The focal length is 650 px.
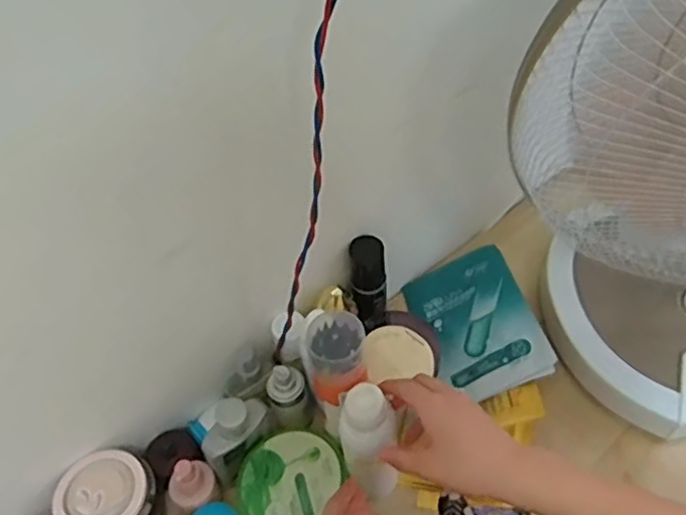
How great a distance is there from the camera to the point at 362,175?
620 mm

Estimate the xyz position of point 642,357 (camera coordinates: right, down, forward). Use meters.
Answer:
(0.310, 0.104, 0.656)

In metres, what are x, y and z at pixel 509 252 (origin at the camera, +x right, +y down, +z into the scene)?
(0.216, -0.006, 0.830)

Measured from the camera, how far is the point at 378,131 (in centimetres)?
59.8

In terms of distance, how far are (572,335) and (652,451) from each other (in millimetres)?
140

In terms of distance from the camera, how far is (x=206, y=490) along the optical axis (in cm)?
60.9

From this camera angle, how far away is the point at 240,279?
609 millimetres

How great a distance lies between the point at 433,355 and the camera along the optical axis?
64.8cm

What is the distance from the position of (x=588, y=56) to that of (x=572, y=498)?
0.955 feet

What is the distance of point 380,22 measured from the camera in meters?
0.528

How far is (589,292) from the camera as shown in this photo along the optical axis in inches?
26.98

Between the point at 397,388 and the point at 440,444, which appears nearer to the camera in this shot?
the point at 440,444

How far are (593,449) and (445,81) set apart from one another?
395mm

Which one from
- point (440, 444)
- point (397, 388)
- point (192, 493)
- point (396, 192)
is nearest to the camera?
point (440, 444)

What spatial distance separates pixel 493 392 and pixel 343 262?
0.684 feet

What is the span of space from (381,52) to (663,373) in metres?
0.427

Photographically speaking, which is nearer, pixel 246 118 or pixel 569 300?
pixel 246 118

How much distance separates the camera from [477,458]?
0.461 meters

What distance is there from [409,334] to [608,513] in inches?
11.08

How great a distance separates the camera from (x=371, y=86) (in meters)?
0.557

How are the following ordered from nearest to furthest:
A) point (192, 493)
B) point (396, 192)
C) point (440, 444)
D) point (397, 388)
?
1. point (440, 444)
2. point (397, 388)
3. point (192, 493)
4. point (396, 192)

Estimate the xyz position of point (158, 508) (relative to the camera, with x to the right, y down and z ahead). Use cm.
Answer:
(-16.9, 23.2, 64.1)
